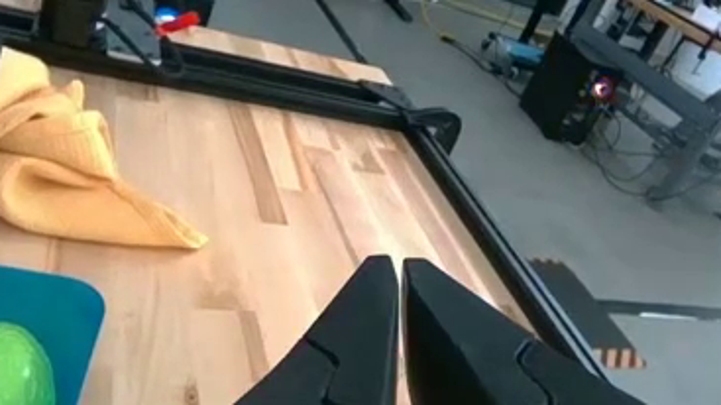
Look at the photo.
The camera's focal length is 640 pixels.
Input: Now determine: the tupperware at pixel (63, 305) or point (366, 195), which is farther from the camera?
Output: It would be point (366, 195).
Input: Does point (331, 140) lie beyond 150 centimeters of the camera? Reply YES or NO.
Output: NO.
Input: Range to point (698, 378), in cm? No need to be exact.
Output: I'd say 214 centimeters.
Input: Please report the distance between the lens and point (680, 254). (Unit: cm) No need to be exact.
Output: Its depth is about 288 centimeters.
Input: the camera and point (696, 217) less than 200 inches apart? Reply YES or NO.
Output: YES.
